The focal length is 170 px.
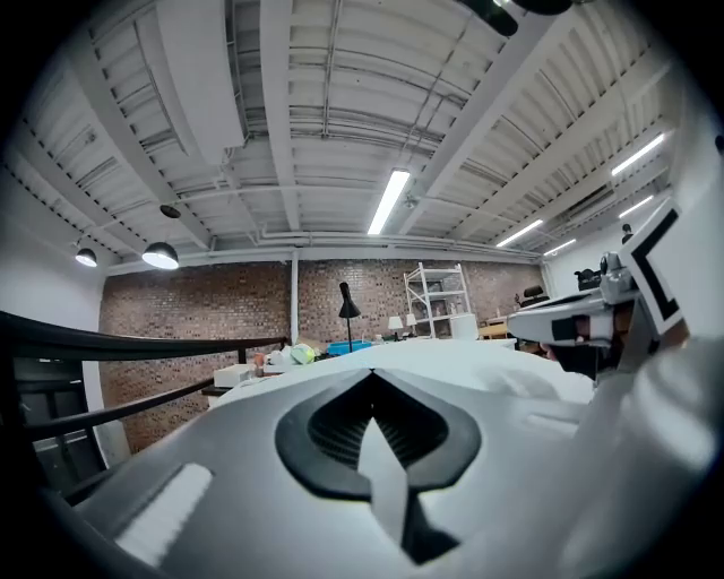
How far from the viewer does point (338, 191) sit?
2368mm

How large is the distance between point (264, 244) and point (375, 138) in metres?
2.56

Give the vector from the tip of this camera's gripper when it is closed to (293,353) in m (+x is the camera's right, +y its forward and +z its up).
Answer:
(-0.350, 0.623, -0.265)

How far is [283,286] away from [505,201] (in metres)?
4.28

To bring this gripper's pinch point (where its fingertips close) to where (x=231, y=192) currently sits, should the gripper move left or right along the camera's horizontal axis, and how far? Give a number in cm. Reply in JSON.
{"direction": "left", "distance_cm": 156.3}

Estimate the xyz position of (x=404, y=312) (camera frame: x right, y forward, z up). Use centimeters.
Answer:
(72.4, 324.9, -52.9)

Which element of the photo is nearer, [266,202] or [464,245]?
[266,202]

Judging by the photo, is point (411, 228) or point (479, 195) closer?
point (479, 195)

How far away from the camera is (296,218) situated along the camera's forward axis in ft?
7.97

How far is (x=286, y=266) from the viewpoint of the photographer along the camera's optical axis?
3.00 meters

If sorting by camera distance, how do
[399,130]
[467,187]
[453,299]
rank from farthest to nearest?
[453,299], [467,187], [399,130]

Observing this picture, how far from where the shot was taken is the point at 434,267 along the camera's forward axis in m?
3.74

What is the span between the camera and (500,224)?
3.53 m

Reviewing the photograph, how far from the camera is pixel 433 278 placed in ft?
11.20

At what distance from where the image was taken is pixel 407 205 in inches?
81.60

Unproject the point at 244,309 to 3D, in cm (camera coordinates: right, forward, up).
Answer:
(-212.6, 261.0, -41.8)

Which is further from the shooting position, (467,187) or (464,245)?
(464,245)

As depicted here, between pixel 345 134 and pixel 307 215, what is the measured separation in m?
1.55

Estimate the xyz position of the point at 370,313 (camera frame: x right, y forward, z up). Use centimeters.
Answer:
(6.4, 309.4, -52.0)

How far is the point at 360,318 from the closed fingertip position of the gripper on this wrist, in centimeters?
297.2

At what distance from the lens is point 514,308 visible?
3.90 meters

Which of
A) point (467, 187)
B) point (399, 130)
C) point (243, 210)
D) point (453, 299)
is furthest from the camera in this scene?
point (453, 299)

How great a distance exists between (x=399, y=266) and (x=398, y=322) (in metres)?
1.48

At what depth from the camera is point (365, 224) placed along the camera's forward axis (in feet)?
10.65

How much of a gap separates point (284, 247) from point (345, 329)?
6.174 feet

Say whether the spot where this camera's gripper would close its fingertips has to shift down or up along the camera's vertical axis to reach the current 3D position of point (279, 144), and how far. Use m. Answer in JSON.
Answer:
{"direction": "up", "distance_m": 1.421}

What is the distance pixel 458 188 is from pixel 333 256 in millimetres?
2540
